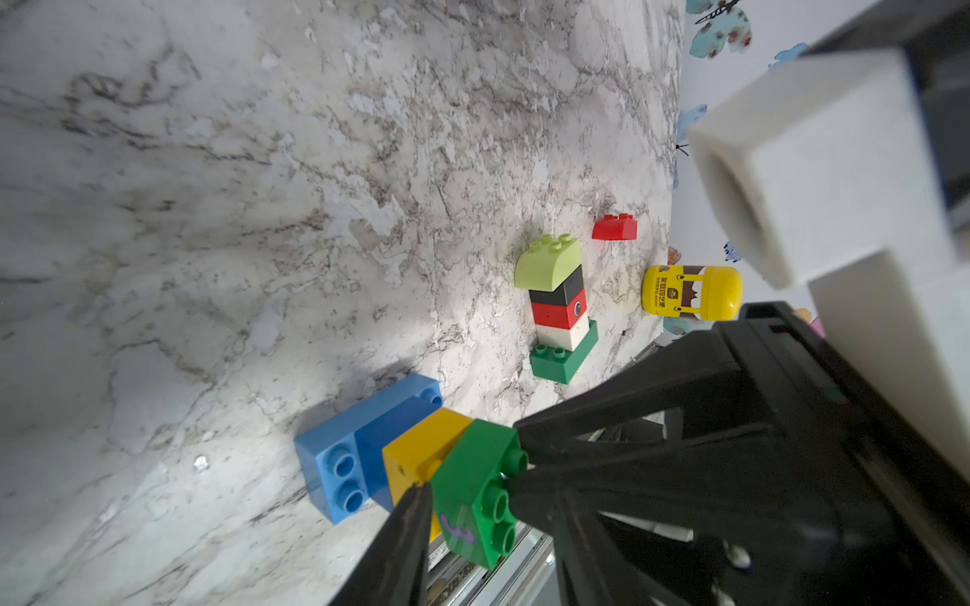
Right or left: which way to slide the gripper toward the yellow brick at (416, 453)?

left

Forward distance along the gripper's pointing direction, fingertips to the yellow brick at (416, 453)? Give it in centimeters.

2.2

